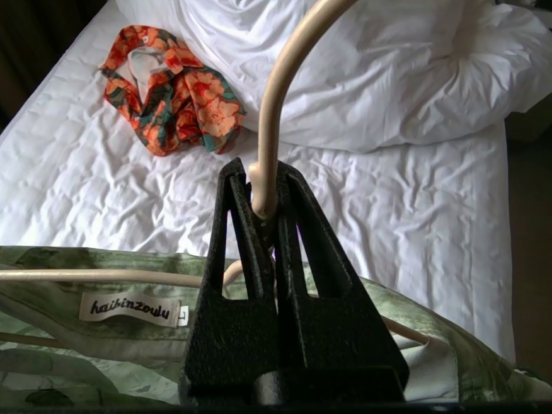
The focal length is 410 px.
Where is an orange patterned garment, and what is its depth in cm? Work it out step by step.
Pixel: (188, 113)
Opposite edges: (136, 134), (198, 60)
Size in the image = √((198 − 136)² + (134 − 60)²) = 97 px
True size ≈ 22.9 cm
Depth = focal length × true size ÷ size in the image = 410 × 22.9 ÷ 97 = 96.8 cm
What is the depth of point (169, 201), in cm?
87.9
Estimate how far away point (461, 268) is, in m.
0.78
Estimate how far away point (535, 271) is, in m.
1.45
